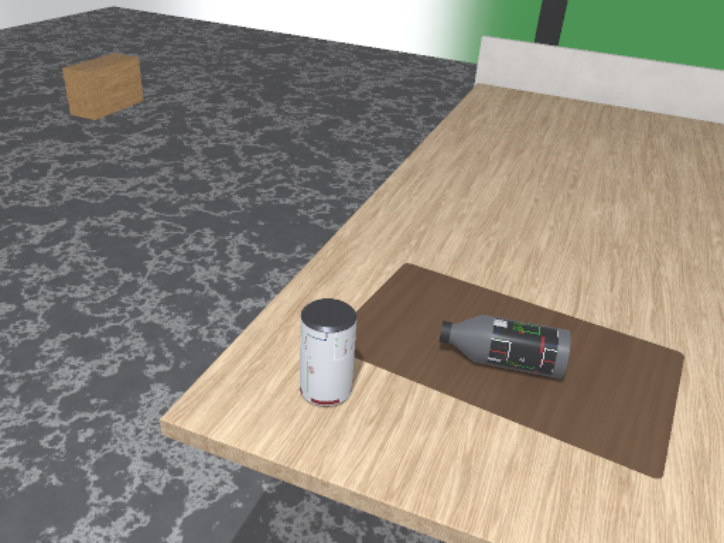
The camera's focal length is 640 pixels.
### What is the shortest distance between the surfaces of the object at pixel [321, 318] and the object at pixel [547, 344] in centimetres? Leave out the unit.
13.6

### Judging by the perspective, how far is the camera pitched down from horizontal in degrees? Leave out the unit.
32

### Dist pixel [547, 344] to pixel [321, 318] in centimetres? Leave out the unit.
30.4

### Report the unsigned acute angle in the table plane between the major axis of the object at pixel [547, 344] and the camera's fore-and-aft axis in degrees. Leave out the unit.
79

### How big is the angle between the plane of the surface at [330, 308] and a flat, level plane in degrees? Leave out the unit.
0

